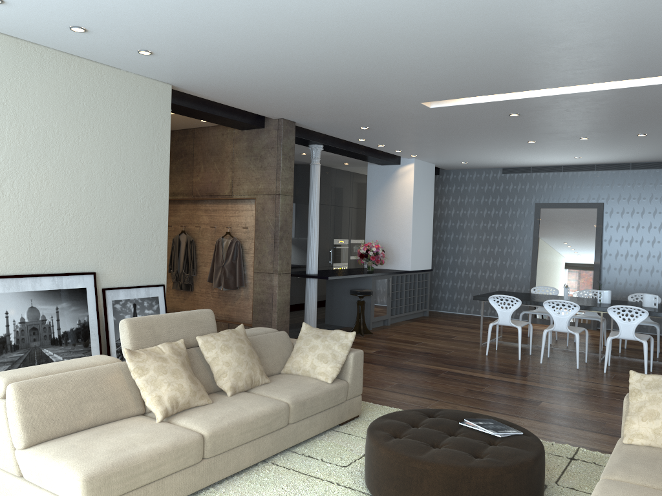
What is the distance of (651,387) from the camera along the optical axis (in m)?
3.43

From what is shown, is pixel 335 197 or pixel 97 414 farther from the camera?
pixel 335 197

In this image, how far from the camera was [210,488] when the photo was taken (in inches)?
132

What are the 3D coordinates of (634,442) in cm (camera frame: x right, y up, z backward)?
(173, -111, -327)

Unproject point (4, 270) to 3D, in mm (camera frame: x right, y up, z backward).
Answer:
(-2546, -179, -4467)

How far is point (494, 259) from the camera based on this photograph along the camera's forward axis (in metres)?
11.5

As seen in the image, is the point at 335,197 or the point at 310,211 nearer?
the point at 310,211

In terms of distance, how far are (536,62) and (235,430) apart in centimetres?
365

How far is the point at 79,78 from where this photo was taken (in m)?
4.93

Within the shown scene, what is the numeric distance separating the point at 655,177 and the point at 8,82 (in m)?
9.80

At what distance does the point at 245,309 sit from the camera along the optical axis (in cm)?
773

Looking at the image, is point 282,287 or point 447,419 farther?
point 282,287

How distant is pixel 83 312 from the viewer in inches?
196

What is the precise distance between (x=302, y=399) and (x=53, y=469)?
1.73m

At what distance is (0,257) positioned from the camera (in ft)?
14.6

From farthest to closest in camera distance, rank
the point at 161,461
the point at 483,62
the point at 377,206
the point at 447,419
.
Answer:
1. the point at 377,206
2. the point at 483,62
3. the point at 447,419
4. the point at 161,461

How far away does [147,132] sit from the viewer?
553cm

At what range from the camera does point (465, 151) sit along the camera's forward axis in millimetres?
9464

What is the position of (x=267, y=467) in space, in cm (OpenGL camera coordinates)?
(-41, -142, -369)

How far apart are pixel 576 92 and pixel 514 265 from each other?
6.12 meters

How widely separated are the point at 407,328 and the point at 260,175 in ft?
12.9

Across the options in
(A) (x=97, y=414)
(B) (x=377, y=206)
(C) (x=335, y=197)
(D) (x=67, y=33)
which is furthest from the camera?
(C) (x=335, y=197)

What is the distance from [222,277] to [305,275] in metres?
1.31
